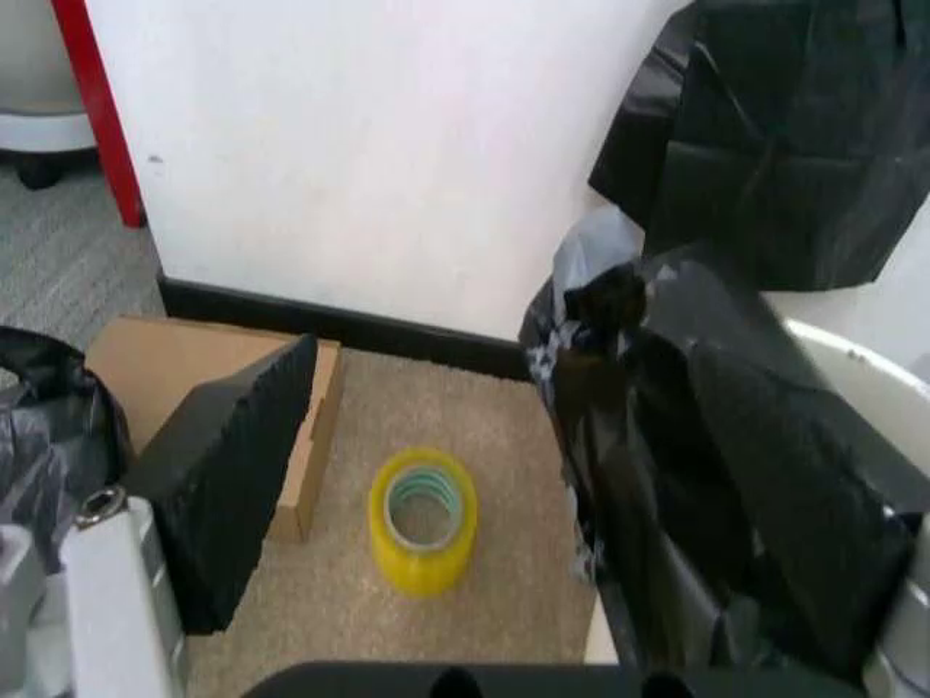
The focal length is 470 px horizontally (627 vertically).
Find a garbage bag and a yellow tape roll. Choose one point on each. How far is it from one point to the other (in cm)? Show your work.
Garbage bag: at (66, 447), depth ≈ 41.5 cm
Yellow tape roll: at (422, 570), depth ≈ 49.7 cm
Difference across the image ≈ 33.0 cm
Depth difference = 49.7 - 41.5 = 8.2 cm
Distance = sqrt(difference across the image^2 + depth difference^2) = sqrt(33.0^2 + 8.2^2) = 34.0 cm
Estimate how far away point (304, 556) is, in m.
0.53
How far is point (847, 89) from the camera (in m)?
0.41
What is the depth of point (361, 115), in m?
0.54
